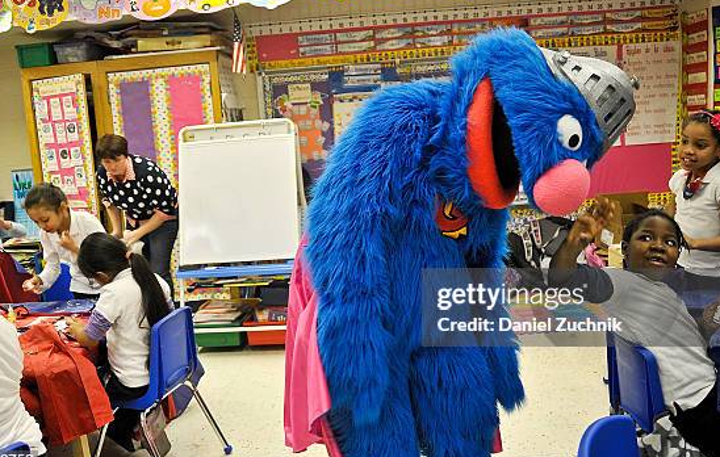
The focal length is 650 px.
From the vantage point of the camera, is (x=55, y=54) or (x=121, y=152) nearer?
(x=121, y=152)

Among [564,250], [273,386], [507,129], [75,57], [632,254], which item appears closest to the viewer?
[507,129]

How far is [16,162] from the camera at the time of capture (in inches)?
205

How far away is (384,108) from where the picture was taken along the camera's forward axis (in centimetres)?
132

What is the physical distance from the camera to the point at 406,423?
1.31 metres

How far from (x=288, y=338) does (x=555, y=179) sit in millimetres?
692

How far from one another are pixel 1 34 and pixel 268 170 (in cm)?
234

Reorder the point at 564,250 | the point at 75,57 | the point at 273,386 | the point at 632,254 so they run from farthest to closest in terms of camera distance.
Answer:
the point at 75,57
the point at 273,386
the point at 632,254
the point at 564,250

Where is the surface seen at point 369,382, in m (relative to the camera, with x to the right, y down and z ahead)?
(0.02, 0.30, 1.25)

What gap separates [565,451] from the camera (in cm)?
263

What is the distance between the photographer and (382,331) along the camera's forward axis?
1.27 metres

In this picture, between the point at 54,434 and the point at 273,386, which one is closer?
the point at 54,434

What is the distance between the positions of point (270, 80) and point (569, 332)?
11.8 ft

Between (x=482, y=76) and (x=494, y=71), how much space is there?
25 millimetres

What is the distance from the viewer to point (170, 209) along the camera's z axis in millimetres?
3882

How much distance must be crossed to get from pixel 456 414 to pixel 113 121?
3918mm

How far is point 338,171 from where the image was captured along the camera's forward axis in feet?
4.34

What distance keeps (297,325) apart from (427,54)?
3.61m

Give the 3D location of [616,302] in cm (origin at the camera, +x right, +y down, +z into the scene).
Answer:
(71, 21, 183)

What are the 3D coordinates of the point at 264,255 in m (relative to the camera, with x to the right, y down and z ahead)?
(-0.57, 0.16, 3.90)

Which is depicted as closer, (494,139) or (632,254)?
(494,139)

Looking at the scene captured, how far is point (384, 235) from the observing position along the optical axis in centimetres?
131

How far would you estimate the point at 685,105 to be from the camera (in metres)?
4.66
